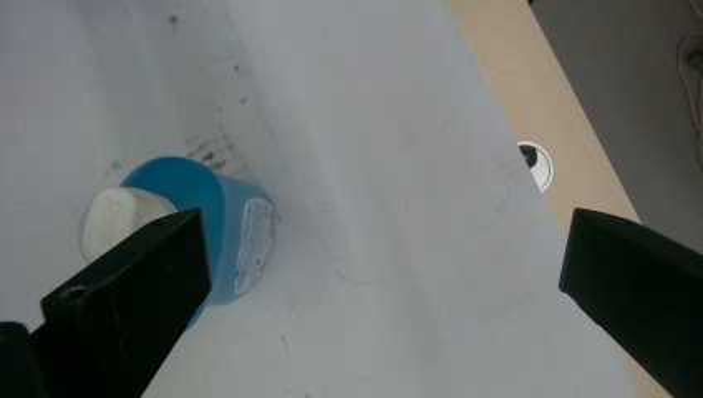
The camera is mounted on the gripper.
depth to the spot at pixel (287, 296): 31 centimetres
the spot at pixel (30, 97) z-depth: 32 centimetres
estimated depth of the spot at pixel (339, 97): 33 centimetres
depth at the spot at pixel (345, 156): 33 centimetres
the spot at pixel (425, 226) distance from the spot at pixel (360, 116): 12 centimetres
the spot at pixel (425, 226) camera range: 32 centimetres
